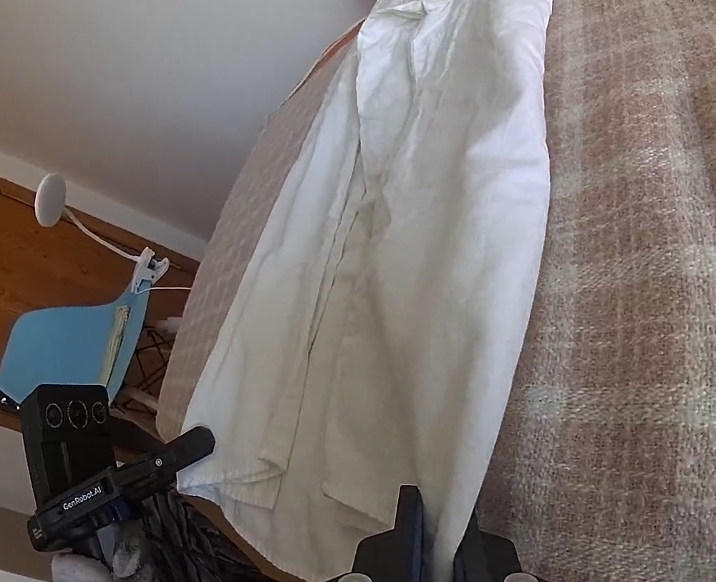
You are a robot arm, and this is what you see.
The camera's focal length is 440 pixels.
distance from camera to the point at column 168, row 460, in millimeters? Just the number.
223
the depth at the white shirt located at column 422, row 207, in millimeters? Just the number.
155
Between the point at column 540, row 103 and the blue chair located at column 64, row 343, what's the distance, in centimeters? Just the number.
128.6
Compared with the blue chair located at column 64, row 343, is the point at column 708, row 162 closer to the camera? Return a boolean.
True
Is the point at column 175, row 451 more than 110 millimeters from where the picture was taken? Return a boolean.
True
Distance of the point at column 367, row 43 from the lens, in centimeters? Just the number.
29.2
